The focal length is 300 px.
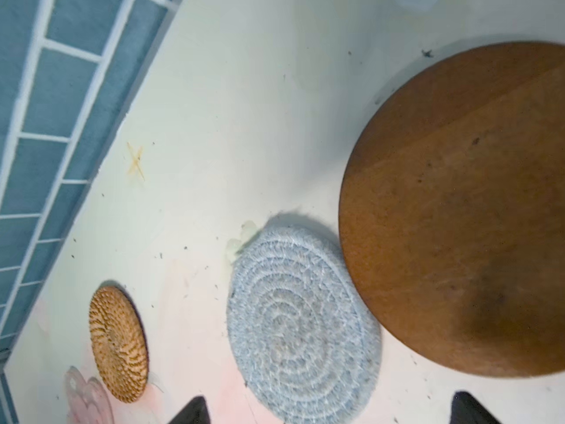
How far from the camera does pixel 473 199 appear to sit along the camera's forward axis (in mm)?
101

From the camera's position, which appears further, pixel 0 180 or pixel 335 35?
pixel 0 180

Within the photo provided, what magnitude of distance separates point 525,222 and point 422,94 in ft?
0.188

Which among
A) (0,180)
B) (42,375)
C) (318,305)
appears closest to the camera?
(318,305)

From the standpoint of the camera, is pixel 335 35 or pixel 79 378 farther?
pixel 79 378

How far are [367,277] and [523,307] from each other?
5.9 cm

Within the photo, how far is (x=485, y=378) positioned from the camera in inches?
4.16

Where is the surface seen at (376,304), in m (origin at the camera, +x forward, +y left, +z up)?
(0.126, -0.043, -0.039)

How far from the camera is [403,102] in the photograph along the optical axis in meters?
0.116

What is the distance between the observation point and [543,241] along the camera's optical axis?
0.287ft

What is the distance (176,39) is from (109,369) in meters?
0.296

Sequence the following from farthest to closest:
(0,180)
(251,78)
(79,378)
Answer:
(79,378) → (0,180) → (251,78)

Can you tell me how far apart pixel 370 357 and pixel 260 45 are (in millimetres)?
165

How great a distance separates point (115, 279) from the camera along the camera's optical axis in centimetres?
30.9

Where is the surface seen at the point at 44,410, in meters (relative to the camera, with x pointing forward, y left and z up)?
(0.507, 0.368, -0.294)

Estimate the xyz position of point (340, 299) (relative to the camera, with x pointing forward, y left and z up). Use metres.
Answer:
(0.145, -0.030, -0.042)

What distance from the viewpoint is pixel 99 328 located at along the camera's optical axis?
0.328 metres

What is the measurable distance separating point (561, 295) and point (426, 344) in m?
0.050

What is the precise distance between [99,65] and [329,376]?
28.4 centimetres

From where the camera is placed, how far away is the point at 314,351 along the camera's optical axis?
0.513ft

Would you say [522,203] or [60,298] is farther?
[60,298]

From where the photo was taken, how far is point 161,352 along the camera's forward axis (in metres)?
0.265

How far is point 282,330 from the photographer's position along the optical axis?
16.8 cm
